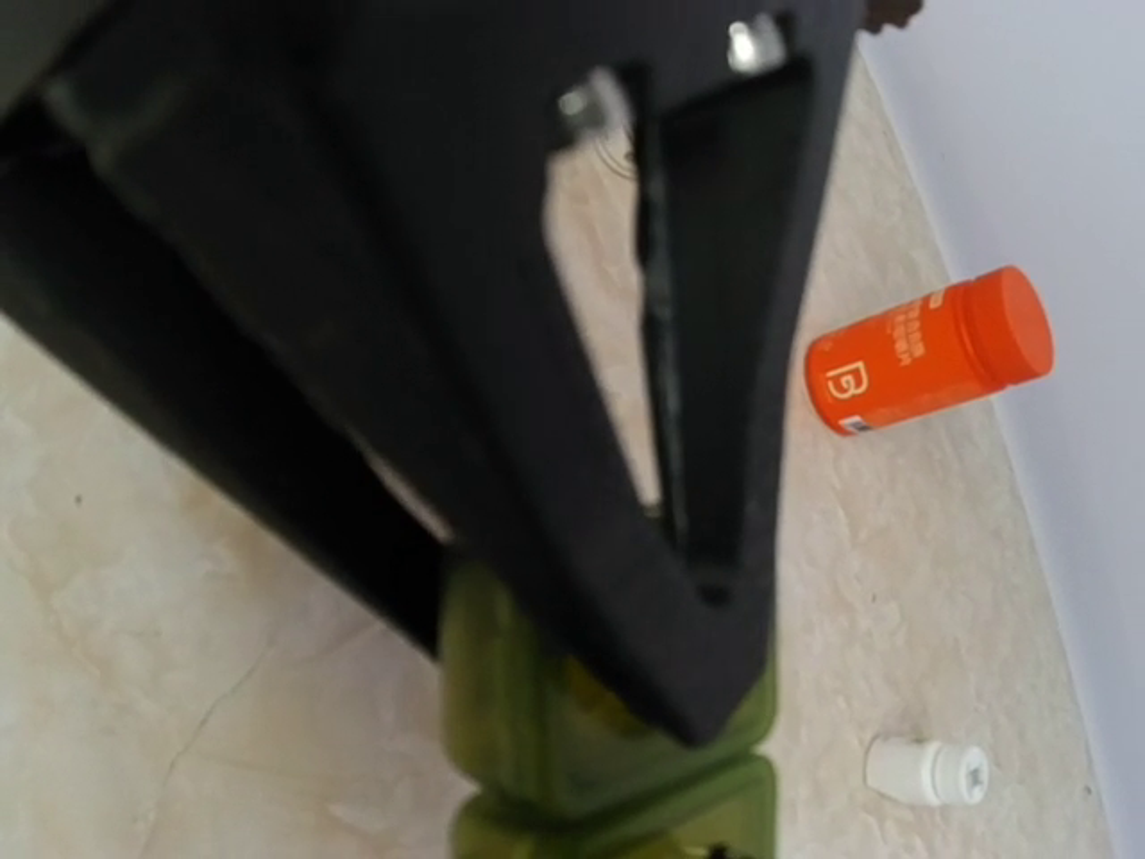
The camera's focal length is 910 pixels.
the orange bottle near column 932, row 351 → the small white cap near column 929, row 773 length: 18 centimetres
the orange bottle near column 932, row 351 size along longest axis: 12 centimetres
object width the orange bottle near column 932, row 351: 5 centimetres
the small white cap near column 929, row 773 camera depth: 37 centimetres
